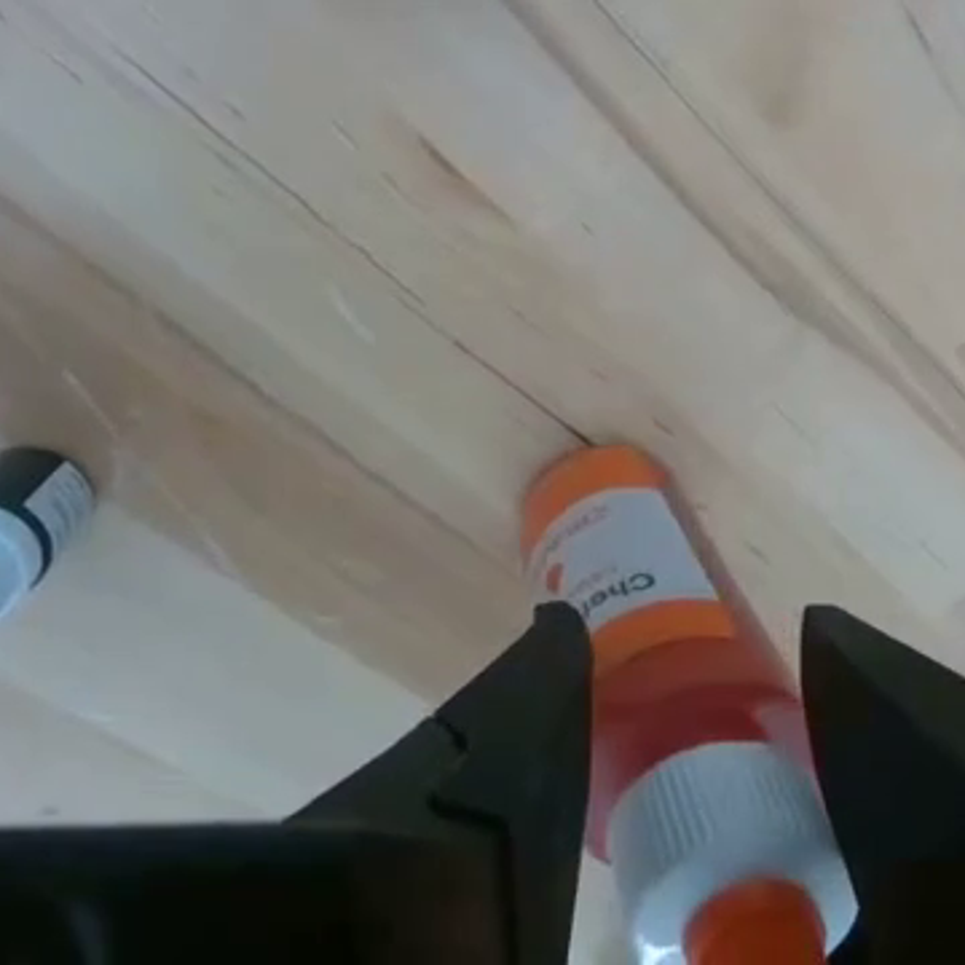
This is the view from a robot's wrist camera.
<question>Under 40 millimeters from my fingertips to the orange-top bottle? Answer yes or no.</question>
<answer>yes</answer>
